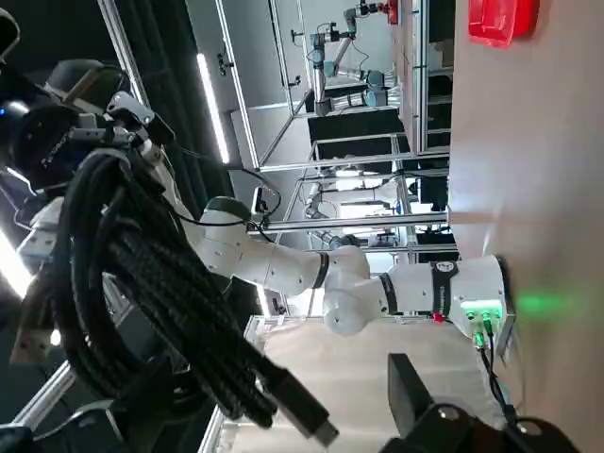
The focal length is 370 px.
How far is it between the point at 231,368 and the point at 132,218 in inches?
3.76

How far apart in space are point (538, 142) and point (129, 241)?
63.4 centimetres

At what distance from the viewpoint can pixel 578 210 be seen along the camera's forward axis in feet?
1.560

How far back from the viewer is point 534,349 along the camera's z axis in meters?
0.640

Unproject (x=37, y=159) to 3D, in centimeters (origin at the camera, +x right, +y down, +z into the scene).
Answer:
(-20.6, -5.3, 28.0)

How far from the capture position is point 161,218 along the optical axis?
0.201 meters

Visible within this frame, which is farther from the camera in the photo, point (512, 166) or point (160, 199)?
point (512, 166)

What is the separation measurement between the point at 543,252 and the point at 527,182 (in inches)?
5.17

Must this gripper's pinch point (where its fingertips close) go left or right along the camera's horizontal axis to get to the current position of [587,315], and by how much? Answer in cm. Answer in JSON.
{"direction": "right", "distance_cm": 37.6}

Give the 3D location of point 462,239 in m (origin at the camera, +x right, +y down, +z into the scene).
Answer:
(0.526, 0.037, 1.200)

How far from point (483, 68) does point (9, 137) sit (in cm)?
93.9

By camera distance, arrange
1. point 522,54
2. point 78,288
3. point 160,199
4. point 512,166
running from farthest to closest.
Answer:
1. point 512,166
2. point 522,54
3. point 160,199
4. point 78,288

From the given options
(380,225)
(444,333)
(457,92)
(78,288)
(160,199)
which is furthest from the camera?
(444,333)

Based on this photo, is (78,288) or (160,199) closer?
(78,288)

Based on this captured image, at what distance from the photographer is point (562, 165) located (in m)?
0.515

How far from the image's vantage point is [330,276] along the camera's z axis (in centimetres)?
79.4

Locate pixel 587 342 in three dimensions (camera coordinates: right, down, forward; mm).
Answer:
(370, 149, 472)

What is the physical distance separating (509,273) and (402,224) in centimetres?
80.9

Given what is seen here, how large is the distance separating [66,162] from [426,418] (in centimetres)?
30.9

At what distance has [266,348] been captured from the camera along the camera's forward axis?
1.820 meters

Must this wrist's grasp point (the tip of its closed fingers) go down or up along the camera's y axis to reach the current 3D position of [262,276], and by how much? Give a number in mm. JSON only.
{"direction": "down", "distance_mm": 40}

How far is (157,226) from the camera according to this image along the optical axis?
7.81 inches

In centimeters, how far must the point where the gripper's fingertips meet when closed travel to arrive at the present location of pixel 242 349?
4.2

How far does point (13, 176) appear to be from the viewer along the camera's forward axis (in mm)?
328

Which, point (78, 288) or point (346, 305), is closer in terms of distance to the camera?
point (78, 288)

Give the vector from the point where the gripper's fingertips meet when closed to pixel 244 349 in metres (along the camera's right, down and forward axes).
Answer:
(-0.022, 0.009, 0.035)

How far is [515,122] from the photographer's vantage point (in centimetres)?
68.1
